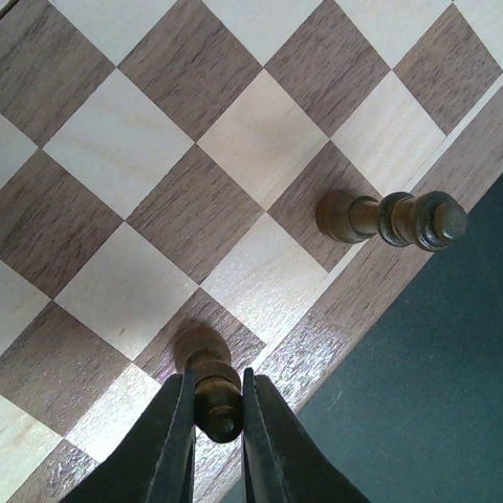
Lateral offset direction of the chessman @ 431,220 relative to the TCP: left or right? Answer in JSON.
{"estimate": "right"}
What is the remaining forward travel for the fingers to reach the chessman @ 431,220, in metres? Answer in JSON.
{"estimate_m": 0.011}
